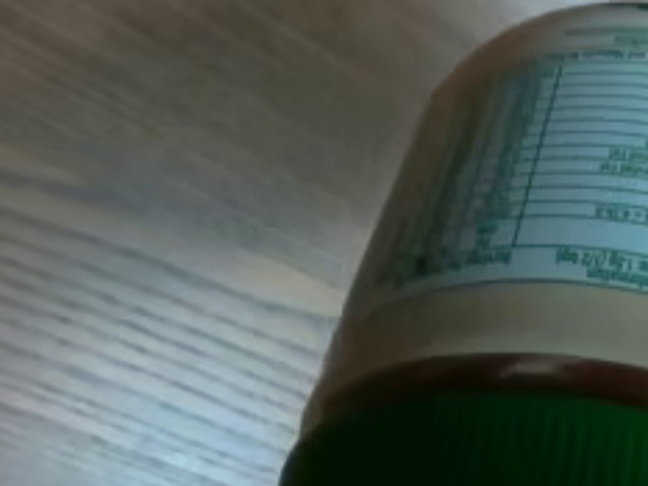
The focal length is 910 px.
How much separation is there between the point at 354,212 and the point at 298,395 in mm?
67

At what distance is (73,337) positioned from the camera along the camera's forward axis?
307 mm

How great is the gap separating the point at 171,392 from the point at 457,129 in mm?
220

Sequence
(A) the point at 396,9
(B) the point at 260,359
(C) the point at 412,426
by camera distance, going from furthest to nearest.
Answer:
(B) the point at 260,359
(A) the point at 396,9
(C) the point at 412,426

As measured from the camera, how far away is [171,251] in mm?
296

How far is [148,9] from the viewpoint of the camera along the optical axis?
0.273 metres

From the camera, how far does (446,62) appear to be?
0.271 m

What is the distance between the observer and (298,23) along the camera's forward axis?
0.271m

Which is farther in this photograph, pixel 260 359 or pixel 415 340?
pixel 260 359

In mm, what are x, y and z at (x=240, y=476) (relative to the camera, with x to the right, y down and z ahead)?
(-27, 80, 321)

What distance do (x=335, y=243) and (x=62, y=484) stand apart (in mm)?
126

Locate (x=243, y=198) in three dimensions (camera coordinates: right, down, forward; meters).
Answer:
(-0.023, -0.013, 0.289)

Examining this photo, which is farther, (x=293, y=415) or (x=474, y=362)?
(x=293, y=415)

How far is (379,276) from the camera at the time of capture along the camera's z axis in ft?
0.337

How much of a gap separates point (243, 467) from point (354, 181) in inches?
4.27

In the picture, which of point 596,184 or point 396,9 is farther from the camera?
point 396,9

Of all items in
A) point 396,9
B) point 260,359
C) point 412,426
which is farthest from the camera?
point 260,359

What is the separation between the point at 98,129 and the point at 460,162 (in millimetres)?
198

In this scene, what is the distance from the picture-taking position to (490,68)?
0.382 feet

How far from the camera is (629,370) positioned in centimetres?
7.7

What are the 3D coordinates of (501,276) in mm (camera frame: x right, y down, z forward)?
(18, 3, 89)

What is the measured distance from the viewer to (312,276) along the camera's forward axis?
0.970ft

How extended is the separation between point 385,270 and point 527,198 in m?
0.019
